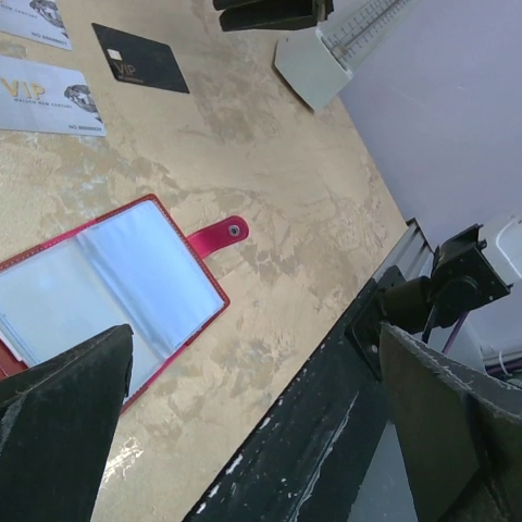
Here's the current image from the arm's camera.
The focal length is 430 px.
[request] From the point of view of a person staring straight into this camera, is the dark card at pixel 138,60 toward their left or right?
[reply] right
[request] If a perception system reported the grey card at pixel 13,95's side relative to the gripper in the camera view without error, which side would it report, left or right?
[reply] left
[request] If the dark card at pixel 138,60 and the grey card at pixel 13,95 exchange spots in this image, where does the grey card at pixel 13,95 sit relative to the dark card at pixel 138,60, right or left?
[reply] right
